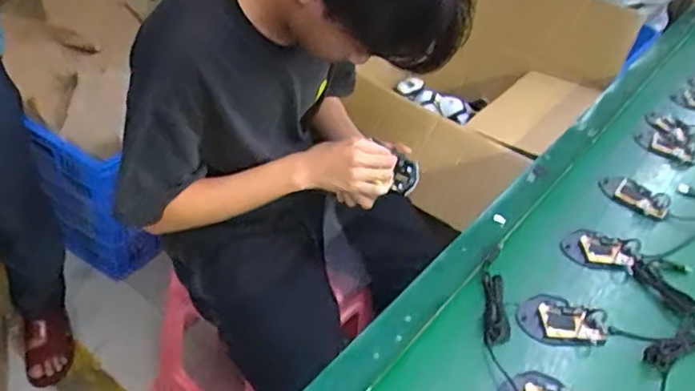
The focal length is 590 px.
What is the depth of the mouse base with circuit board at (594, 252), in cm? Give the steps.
Edges: (560, 242), (637, 259)
True size ≈ 11.1 cm
Apparent size = sqrt((637 - 560)^2 + (259 - 242)^2) = 79 px
Distance from the camera = focal length * true size / apparent size = 590 * 11.1 / 79 = 82.9 cm
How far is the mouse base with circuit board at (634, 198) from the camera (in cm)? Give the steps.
Edges: (599, 180), (669, 213)
True size ≈ 12.3 cm
Apparent size = sqrt((669 - 599)^2 + (213 - 180)^2) = 77 px
Distance from the camera = focal length * true size / apparent size = 590 * 12.3 / 77 = 94.2 cm
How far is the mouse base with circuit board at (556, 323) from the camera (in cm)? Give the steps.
Edges: (516, 312), (608, 334)
True size ≈ 11.7 cm
Apparent size = sqrt((608 - 516)^2 + (334 - 312)^2) = 95 px
Distance from the camera = focal length * true size / apparent size = 590 * 11.7 / 95 = 72.7 cm
